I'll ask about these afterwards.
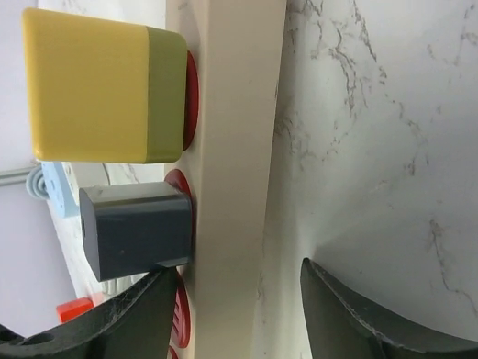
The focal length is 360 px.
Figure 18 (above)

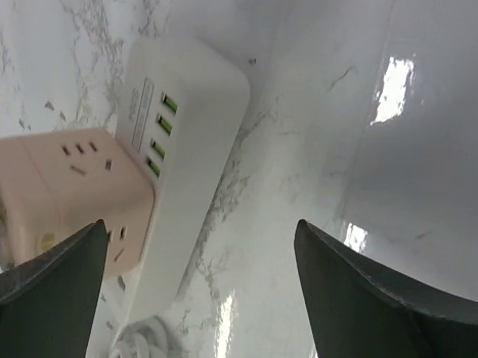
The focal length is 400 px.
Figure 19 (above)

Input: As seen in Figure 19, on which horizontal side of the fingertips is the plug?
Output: left
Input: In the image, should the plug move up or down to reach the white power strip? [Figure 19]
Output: up
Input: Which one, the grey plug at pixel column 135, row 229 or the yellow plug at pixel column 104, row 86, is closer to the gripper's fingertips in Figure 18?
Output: the grey plug
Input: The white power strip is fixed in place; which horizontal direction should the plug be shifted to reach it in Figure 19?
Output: right
